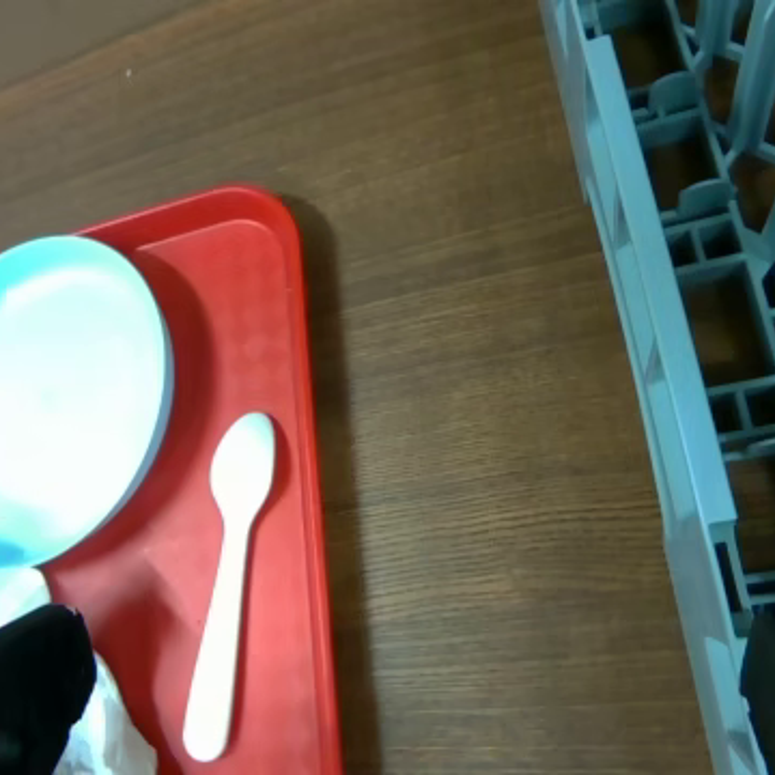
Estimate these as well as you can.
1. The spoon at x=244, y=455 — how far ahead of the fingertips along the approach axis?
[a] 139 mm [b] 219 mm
[b] 219 mm
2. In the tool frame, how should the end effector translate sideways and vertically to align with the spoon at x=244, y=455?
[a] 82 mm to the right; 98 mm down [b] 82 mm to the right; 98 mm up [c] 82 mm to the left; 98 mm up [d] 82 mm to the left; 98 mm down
[d] 82 mm to the left; 98 mm down
